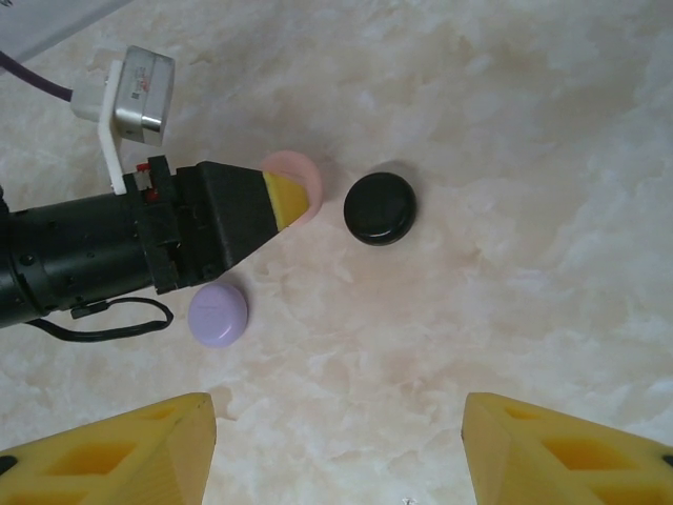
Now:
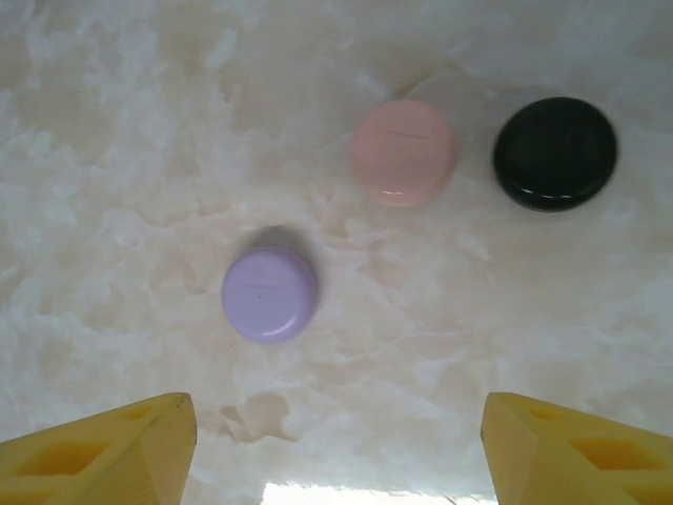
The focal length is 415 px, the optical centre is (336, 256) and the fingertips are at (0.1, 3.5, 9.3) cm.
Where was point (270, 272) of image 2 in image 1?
[213, 297]
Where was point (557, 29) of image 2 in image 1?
[387, 130]
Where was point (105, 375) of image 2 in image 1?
[124, 380]
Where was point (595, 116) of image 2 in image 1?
[398, 181]
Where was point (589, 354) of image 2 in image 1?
[418, 343]
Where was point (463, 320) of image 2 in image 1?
[337, 325]
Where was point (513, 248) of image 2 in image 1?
[367, 273]
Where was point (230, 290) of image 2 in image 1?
[192, 312]
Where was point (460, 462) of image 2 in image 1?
[338, 429]
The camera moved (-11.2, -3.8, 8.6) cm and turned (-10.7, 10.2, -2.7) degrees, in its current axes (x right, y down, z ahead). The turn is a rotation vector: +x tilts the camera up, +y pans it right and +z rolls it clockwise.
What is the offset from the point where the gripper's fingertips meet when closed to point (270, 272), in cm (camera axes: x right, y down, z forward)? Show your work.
In image 1: (213, 297)
Lens distortion: small
Without the rotation = (213, 297) rotated by (10.7, -10.2, 2.7) degrees = (127, 211)
Shift in x = 127 - 270 = -143 px
Pixels from centre = 127 - 336 = -209 px
Depth = (focal length · move right - pixels from centre · move ahead) / shift = (415 · (-11.2) - (-209) · 8.6) / (-143) = (-4648 - (-1797.4)) / (-143) = -2850.6 / (-143) = 19.9 cm
Right of the camera = (x - centre x) · depth / focal length = (270 - 336) · 19.9 / 415 = -3.2 cm
Down from the camera = (y - centre y) · depth / focal length = (272 - 256) · 19.9 / 415 = 0.8 cm
Offset = (right, down, depth) - fingertips = (-3.2, 0.8, 19.9) - (0.1, 3.5, 9.3) = (-3.3, -2.7, 10.6) cm
Between the fingers? no
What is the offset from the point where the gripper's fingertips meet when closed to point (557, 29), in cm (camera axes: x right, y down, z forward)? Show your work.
In image 1: (387, 130)
Lens distortion: small
Without the rotation = (387, 130) rotated by (10.7, -10.2, 2.7) degrees = (322, 41)
Shift in x = 322 - 557 = -235 px
Pixels from centre = 322 - 336 = -14 px
Depth = (focal length · move right - pixels from centre · move ahead) / shift = (415 · (-11.2) - (-14) · 8.6) / (-235) = (-4648 - (-120.4)) / (-235) = -4527.6 / (-235) = 19.3 cm
Right of the camera ≈ 10.4 cm
Down from the camera ≈ -10.7 cm
Offset = (right, down, depth) - fingertips = (10.4, -10.7, 19.3) - (0.1, 3.5, 9.3) = (10.3, -14.2, 10.0) cm
Between the fingers? no
